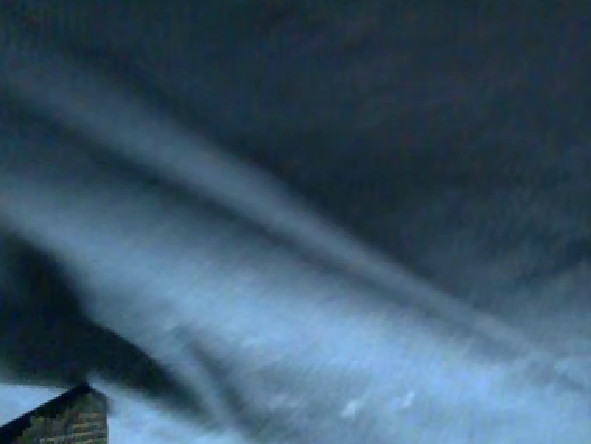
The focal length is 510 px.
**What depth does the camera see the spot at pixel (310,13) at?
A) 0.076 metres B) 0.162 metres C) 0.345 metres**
A)

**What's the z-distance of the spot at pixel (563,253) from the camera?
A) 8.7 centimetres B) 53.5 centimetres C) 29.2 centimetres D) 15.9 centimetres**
A)

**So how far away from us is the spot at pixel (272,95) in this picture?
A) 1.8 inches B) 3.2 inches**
B)

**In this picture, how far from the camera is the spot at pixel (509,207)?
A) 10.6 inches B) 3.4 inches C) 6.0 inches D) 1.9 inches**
B)

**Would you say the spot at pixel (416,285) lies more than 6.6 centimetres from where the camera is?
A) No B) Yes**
B)

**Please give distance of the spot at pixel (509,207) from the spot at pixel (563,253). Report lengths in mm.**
14 millimetres

